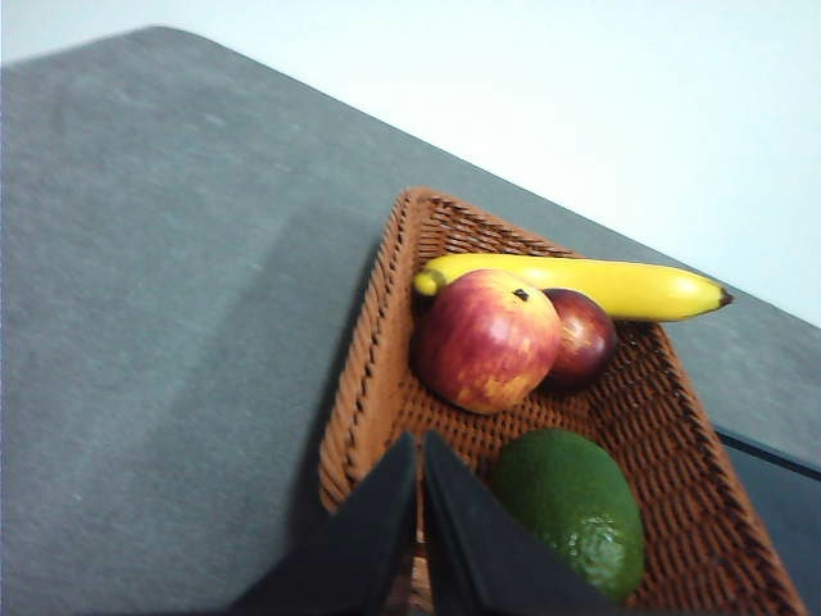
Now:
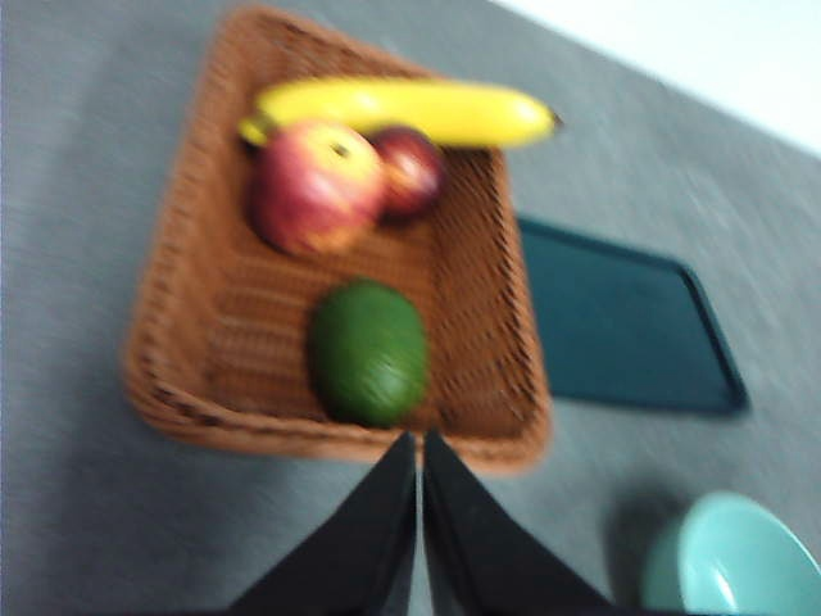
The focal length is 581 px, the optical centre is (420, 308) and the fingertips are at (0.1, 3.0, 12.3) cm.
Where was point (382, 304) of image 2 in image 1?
[585, 449]
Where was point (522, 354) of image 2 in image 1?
[748, 541]
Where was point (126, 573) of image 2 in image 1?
out of view
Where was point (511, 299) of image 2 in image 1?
[714, 474]
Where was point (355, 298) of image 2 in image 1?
[548, 440]
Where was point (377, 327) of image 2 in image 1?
[583, 474]
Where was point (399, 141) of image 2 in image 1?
[568, 300]
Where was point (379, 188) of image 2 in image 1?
[557, 337]
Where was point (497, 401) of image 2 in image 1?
[722, 601]
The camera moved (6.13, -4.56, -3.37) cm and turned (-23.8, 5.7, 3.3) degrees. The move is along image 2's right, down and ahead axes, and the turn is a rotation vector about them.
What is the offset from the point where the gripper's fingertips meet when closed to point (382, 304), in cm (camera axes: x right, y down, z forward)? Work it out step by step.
Match in image 1: (585, 449)
Lens distortion: small
Corrected for the turn = (585, 449) rotated by (23.8, -5.7, -3.3) degrees = (523, 196)
Disparity in x = 523 - 382 = 141 px
Pixels from centre = 523 - 420 = 103 px
Depth = (focal length * move right - pixels from centre * move ahead) / disparity = (581 * 6.13 - 103 * (-3.37)) / 141 = (3561.53 - (-347.11)) / 141 = 3908.64 / 141 = 27.7 cm
Right of the camera = (x - centre x) * depth / focal length = (382 - 420) * 27.7 / 581 = -1.8 cm
Down from the camera = (y - centre y) * depth / focal length = (304 - 308) * 27.7 / 581 = -0.2 cm
From the fingertips = (right, down, depth) - fingertips = (-1.8, -0.2, 27.7) - (0.1, 3.0, 12.3) = (-1.9, -3.2, 15.4) cm
If I closed now, would that point be between the fingertips? no
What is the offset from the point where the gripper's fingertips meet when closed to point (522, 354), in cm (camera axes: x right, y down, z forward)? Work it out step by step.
Match in image 1: (748, 541)
Lens distortion: small
Corrected for the turn = (748, 541) rotated by (23.8, -5.7, -3.3) degrees = (662, 268)
Disparity in x = 662 - 522 = 140 px
Pixels from centre = 662 - 420 = 242 px
Depth = (focal length * move right - pixels from centre * move ahead) / disparity = (581 * 6.13 - 242 * (-3.37)) / 140 = (3561.53 - (-815.54)) / 140 = 4377.07 / 140 = 31.3 cm
Right of the camera = (x - centre x) * depth / focal length = (522 - 420) * 31.3 / 581 = 5.5 cm
Down from the camera = (y - centre y) * depth / focal length = (354 - 308) * 31.3 / 581 = 2.5 cm
From the fingertips = (right, down, depth) - fingertips = (5.5, 2.5, 31.3) - (0.1, 3.0, 12.3) = (5.4, -0.5, 19.0) cm
If I closed now, would that point be between the fingertips? no
